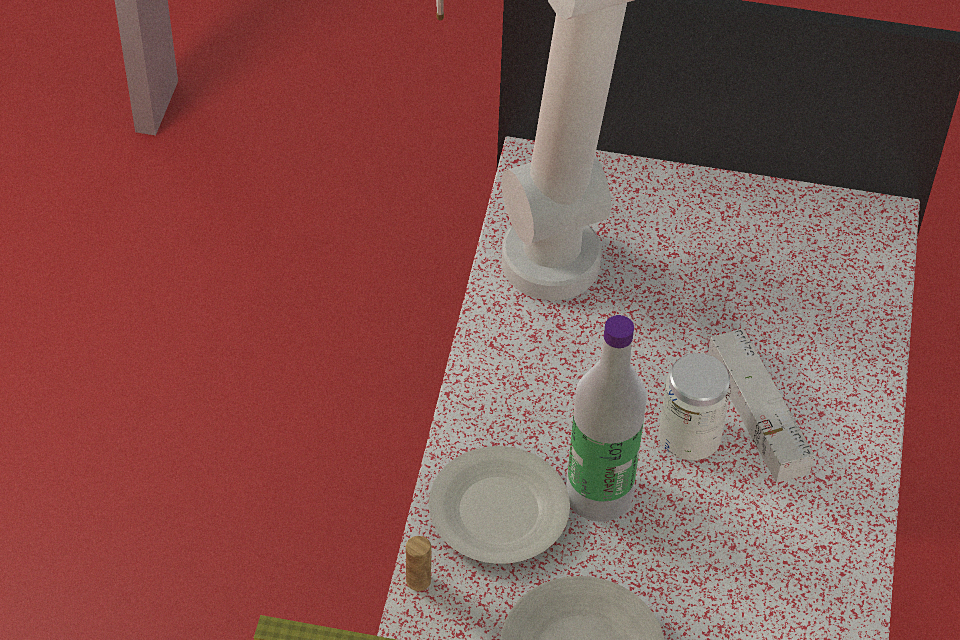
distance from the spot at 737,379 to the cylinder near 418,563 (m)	0.46
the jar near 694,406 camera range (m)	2.23
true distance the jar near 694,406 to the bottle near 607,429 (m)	0.15
